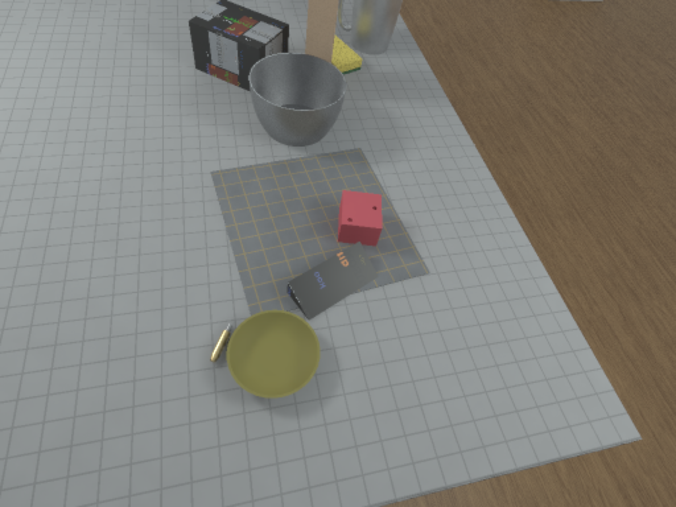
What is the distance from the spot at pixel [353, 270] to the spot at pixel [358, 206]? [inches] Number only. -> 3.6
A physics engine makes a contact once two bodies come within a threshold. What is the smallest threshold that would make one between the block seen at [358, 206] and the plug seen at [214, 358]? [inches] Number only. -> 7.4
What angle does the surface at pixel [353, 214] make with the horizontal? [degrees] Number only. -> 1
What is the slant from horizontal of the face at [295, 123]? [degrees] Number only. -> 84
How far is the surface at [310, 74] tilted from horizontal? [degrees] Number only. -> 82
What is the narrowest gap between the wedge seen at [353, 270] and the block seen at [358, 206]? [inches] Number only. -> 0.6
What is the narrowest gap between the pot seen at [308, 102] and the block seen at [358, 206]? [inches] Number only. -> 4.9
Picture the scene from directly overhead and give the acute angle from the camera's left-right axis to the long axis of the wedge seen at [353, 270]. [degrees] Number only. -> 38
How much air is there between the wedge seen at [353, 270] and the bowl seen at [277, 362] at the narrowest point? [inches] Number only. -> 0.8
